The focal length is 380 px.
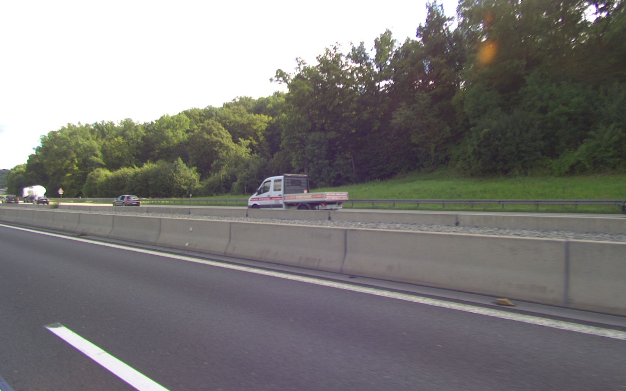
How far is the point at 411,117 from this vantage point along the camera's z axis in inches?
1890

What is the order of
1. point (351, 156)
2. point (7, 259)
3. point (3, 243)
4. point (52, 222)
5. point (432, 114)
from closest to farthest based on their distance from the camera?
point (7, 259)
point (3, 243)
point (52, 222)
point (432, 114)
point (351, 156)

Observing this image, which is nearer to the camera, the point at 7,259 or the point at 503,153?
the point at 7,259

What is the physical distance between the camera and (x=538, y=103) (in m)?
40.0

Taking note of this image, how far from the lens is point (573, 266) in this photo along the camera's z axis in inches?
204

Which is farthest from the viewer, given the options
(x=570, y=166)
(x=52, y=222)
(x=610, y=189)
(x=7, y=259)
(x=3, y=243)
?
(x=570, y=166)

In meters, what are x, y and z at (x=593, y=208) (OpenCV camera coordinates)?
(16.81, 0.76, 23.74)

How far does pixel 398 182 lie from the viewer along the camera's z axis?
1875 inches

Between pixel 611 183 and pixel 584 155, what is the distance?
15.9 feet

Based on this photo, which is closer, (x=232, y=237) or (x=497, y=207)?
(x=232, y=237)

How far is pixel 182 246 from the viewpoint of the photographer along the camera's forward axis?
1065 cm

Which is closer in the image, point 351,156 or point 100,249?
point 100,249

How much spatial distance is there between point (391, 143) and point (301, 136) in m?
13.1

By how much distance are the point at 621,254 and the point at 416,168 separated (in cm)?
4974

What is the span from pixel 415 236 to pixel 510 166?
36766 millimetres

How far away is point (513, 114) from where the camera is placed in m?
43.2

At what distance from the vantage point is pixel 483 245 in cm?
587

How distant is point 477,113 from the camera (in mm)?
43248

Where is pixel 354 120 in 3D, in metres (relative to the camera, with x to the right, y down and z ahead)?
(5.72, -10.15, 53.02)

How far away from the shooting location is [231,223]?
37.9 feet

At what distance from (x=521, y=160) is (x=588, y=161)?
577 centimetres

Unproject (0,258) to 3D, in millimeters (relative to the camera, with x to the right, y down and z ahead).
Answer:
(-7989, 1575, 9399)

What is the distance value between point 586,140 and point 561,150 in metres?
4.07
